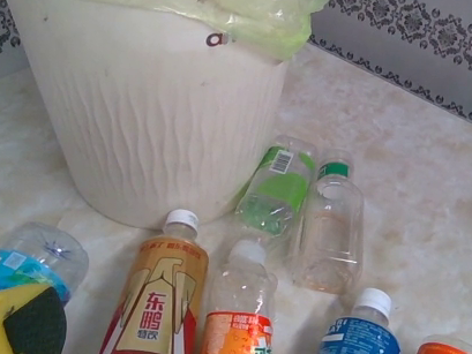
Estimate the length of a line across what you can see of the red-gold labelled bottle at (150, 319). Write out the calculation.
Actual span ≈ 6.2 cm
Endpoints: (117, 307), (196, 336)
Apparent span = √((196 − 117)² + (336 − 307)²) = 84 px
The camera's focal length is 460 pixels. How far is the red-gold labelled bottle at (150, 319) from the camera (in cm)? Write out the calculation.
Distance from the camera = focal length × actual span ÷ apparent span = 460 × 6.2 ÷ 84 = 34.0 cm
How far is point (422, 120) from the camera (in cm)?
65.9
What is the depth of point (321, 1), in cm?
35.8
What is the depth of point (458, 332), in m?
0.42
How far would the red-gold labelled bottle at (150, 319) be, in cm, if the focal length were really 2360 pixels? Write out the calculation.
Distance from the camera = focal length × actual span ÷ apparent span = 2360 × 6.2 ÷ 84 = 174.2 cm
